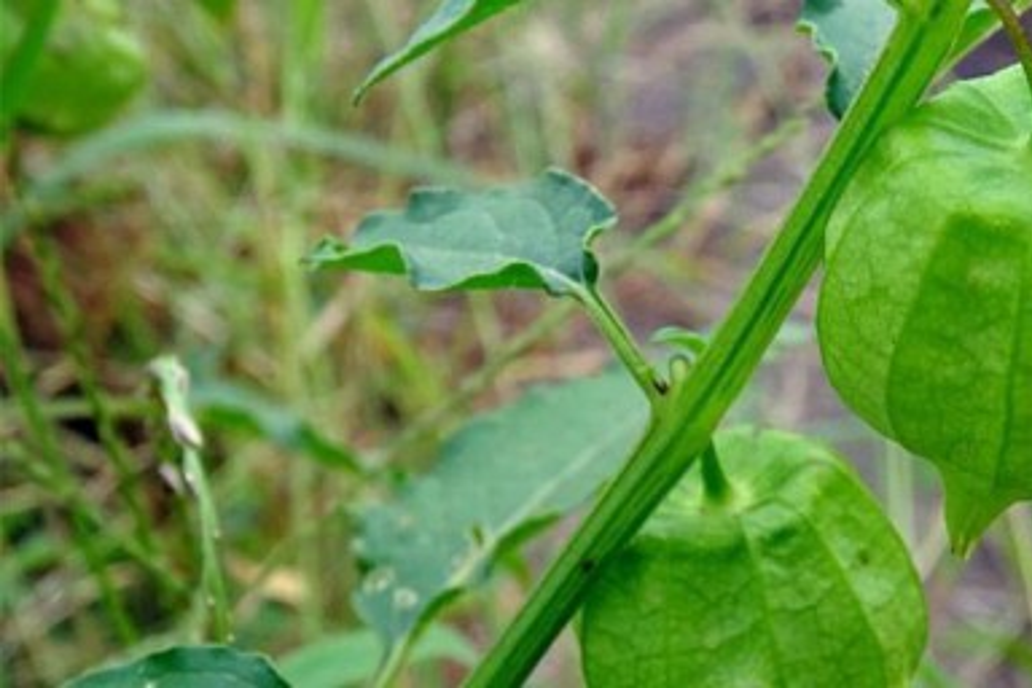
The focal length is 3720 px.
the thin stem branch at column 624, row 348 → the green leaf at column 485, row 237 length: 2.7 cm
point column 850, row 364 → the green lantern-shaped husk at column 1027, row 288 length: 1.4 cm
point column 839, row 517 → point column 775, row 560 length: 0.7 cm
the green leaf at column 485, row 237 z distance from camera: 29.9 cm
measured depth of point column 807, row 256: 26.7 cm
